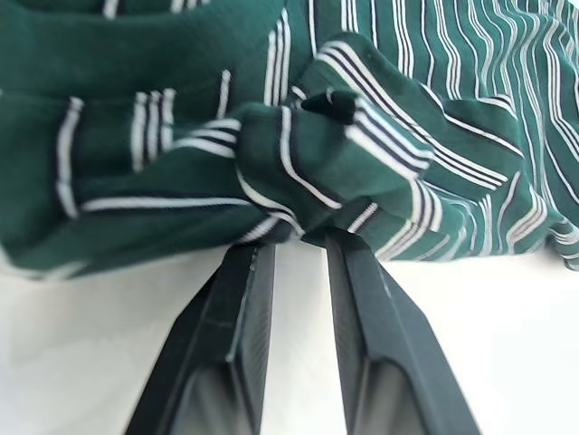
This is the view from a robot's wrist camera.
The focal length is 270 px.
Q1. What's the depth to point (56,195), in cm? Roughly is fine. Don't use digits.
A1. eight centimetres

Q2. Let me know the depth of point (442,111). [cm] Roughly is fine. Don't use digits.
A2. twelve centimetres

Q3. What is the distance between the camera and point (203,191), in cm? Roughly is fine. Don't use digits.
A3. seven centimetres

Q4. Kindly provide the distance between point (559,250) and point (442,111). [cm] Roughly is fine. Don't use digits.
A4. fourteen centimetres

